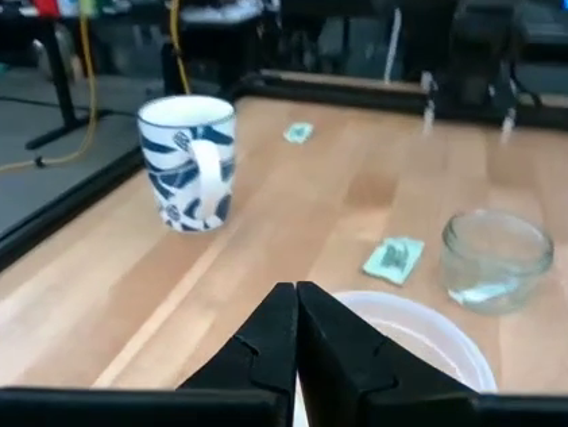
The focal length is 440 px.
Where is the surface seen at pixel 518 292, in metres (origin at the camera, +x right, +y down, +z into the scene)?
(0.164, 0.056, 0.320)

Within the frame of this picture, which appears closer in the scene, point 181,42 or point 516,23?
point 516,23

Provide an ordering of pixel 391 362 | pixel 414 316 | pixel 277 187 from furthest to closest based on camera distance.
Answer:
pixel 277 187 → pixel 414 316 → pixel 391 362

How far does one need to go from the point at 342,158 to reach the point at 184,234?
24.5 centimetres

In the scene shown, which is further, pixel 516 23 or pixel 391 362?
pixel 516 23

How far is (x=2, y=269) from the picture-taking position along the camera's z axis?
34.4cm

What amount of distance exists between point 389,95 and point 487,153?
0.21m

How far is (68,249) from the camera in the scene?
37.5cm

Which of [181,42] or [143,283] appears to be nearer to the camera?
[143,283]

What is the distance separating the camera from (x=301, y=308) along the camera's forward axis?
90mm

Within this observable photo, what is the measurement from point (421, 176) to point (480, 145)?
0.14 meters

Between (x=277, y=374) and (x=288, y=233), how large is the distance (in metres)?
0.35

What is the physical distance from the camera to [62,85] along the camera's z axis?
291.1 centimetres

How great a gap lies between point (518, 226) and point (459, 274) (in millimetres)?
64

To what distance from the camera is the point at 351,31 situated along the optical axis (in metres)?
1.07

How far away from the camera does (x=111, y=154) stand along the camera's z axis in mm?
2682

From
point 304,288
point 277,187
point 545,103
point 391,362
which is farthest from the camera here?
point 545,103

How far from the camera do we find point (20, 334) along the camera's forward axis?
287 mm

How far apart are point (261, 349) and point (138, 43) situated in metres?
3.87

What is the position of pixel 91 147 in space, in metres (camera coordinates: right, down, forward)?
(-1.273, -0.431, 2.780)

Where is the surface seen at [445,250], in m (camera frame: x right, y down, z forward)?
(0.121, 0.028, 0.340)

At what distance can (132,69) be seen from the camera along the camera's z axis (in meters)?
3.62

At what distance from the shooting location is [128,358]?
0.28 meters
